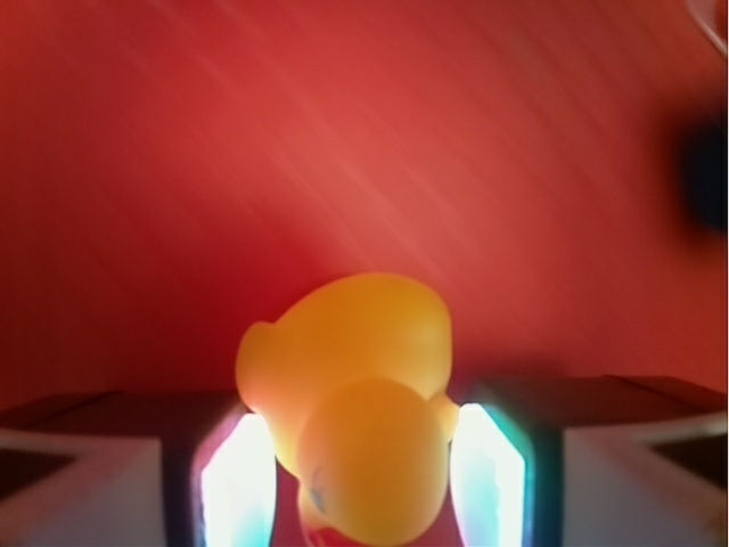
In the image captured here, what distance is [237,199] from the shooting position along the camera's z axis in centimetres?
7.2

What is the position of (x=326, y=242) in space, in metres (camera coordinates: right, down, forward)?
(-0.004, -0.007, 0.074)

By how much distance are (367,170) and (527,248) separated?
37 mm

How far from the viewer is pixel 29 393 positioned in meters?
0.074

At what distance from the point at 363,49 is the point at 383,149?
1.9 centimetres

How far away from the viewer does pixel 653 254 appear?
0.260ft

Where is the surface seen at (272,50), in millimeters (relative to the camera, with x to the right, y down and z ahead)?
(-14, -43, 68)

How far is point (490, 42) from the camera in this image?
0.229ft

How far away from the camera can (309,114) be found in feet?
0.231

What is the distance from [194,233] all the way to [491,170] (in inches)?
2.35

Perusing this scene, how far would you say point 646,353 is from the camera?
0.271ft

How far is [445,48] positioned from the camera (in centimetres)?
7.0

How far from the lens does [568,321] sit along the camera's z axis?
0.079m

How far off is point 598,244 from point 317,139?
6.3cm

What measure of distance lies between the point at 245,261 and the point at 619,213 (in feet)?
0.259

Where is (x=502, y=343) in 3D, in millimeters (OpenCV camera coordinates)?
(33, 14, 78)

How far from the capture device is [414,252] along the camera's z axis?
7.5cm
